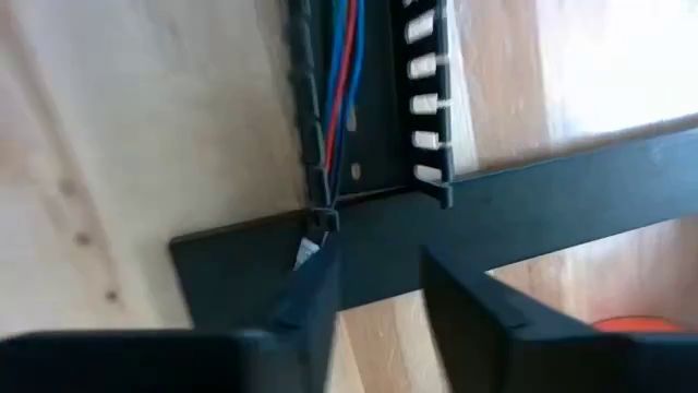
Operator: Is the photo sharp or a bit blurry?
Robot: a bit blurry
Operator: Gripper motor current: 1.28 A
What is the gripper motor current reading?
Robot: 1.28 A
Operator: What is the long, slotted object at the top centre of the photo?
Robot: a cable duct
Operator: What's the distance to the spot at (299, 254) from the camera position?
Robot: 148 millimeters
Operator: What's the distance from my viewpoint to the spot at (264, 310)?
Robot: 63 millimeters
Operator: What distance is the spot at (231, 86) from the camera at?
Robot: 140 millimeters
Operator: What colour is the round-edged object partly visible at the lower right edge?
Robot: orange-red
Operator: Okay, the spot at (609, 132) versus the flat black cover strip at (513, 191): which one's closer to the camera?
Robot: the flat black cover strip at (513, 191)
